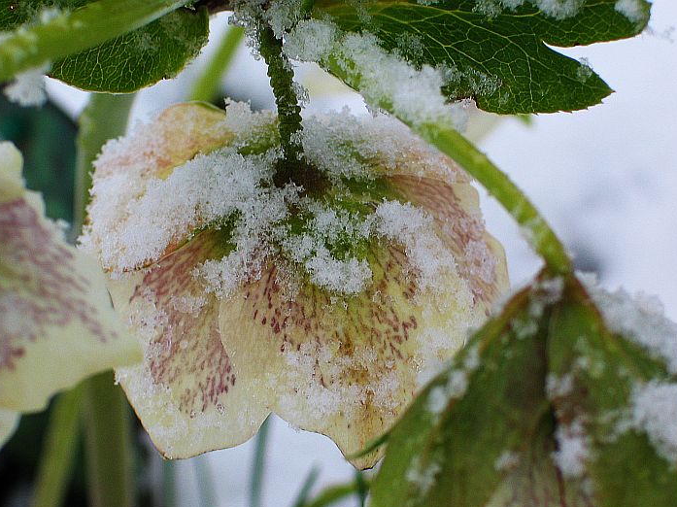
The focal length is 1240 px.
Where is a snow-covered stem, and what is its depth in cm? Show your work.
Location: (283, 98)
Endpoints: (261, 18), (294, 174)
Span in the image = √((294 − 261)² + (174 − 18)²) = 159 px
Actual span ≈ 2.0 cm
Depth = focal length × actual span ÷ span in the image = 1240 × 2.0 ÷ 159 = 15.6 cm
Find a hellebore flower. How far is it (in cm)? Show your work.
Location: (285, 272)
Endpoints: (101, 260), (506, 284)
Span in the image = √((506 − 101)² + (284 − 260)²) = 406 px
Actual span ≈ 5.2 cm
Depth = focal length × actual span ÷ span in the image = 1240 × 5.2 ÷ 406 = 15.9 cm
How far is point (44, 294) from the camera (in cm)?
13.2
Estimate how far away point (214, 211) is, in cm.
15.8
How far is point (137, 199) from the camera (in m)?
0.163
